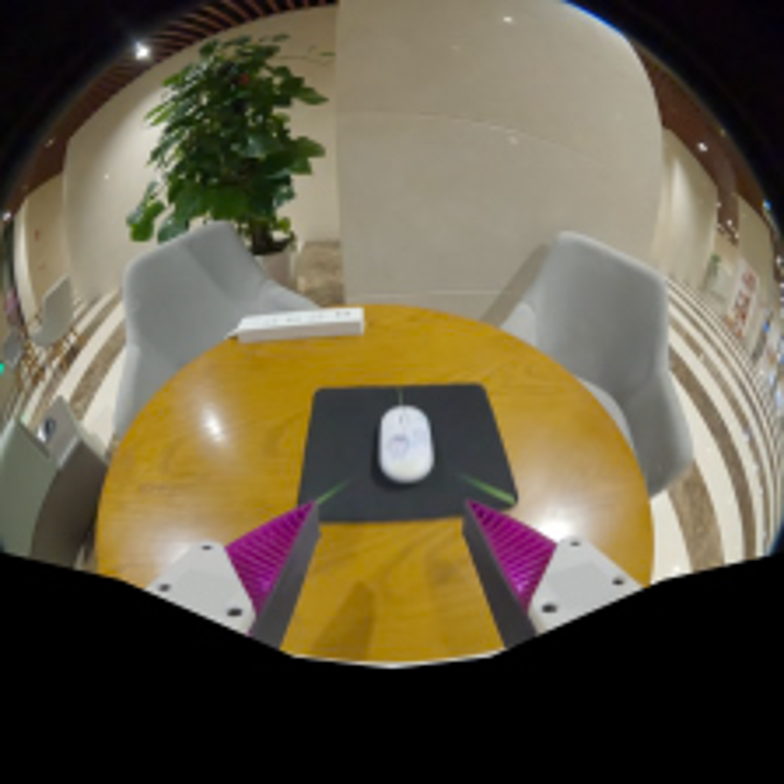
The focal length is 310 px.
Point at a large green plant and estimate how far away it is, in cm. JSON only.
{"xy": [218, 159], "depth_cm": 92.0}
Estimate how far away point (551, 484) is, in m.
0.327
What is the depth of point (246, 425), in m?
0.389
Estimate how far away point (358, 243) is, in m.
0.862
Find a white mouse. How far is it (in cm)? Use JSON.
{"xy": [404, 439], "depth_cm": 34.7}
